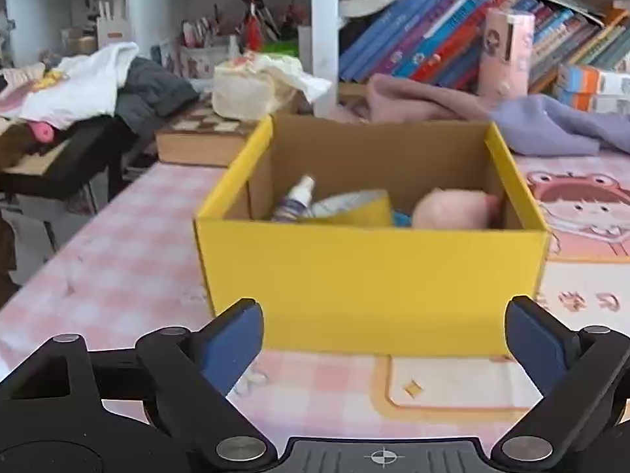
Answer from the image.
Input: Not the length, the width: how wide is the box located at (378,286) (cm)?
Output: about 23.4 cm
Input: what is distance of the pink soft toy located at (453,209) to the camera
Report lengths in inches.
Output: about 16.5 in
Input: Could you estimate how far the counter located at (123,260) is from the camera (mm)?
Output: about 442 mm
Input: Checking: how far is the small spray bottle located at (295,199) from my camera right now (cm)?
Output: about 47.7 cm
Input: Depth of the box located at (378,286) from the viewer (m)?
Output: about 0.325 m
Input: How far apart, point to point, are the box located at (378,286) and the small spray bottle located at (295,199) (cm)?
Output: about 18.3 cm
